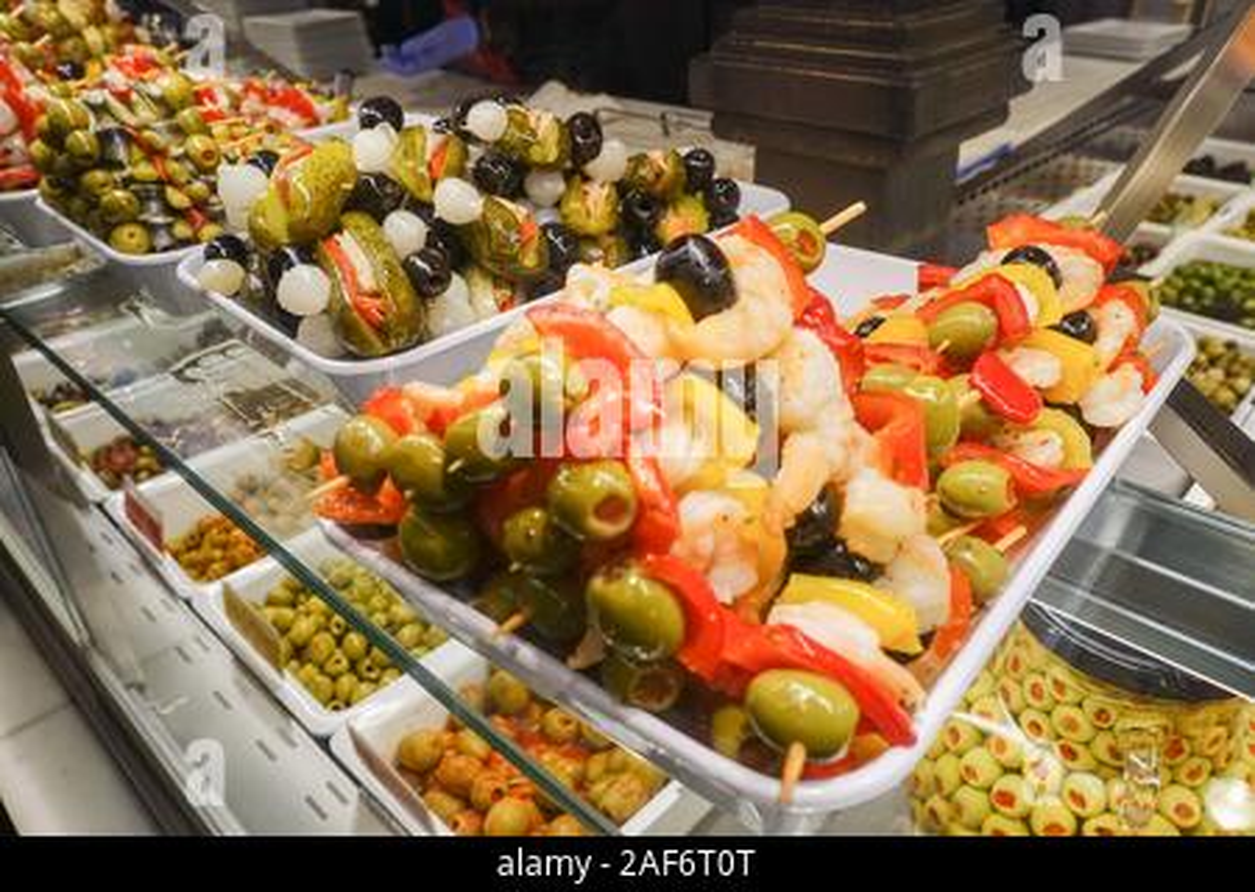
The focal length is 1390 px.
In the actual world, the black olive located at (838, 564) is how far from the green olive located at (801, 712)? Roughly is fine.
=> 70 millimetres
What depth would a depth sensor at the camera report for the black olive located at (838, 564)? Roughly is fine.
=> 412 millimetres
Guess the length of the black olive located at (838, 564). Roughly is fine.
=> 26 millimetres
